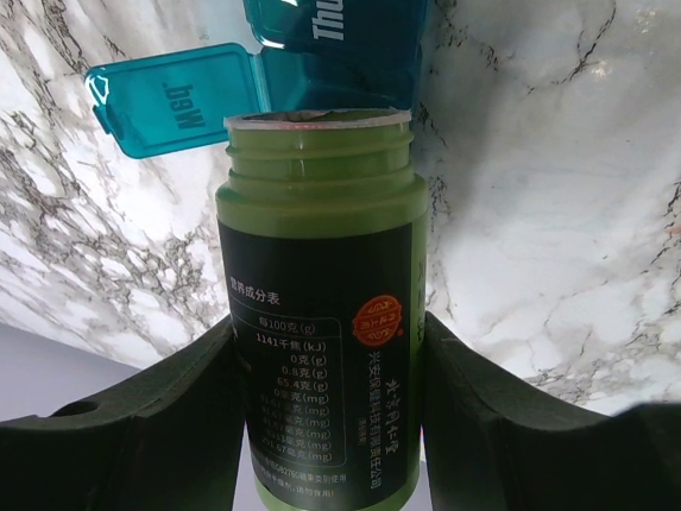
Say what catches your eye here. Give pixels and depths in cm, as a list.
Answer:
- teal pill organizer (335, 24): 9.8 cm
- uncapped green bottle (323, 357): 10.1 cm

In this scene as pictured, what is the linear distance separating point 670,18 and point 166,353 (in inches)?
18.83

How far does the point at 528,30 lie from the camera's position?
110 mm

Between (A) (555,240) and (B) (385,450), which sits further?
(A) (555,240)

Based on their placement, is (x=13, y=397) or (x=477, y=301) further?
(x=13, y=397)

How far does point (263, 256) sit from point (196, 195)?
0.132m

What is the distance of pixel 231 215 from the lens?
9.9cm

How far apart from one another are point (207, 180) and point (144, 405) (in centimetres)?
14.5

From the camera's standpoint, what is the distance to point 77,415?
6.5cm

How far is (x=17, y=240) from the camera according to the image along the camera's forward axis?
337 millimetres

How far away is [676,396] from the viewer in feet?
0.768

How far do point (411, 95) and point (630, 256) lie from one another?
105mm

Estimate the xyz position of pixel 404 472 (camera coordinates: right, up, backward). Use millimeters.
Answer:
(17, -58, -124)

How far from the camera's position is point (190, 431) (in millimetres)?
79

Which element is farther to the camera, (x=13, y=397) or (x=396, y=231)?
(x=13, y=397)

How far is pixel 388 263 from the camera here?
98 mm

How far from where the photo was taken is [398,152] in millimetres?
97

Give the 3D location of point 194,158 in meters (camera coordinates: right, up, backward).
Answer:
(-0.060, 0.040, -0.192)
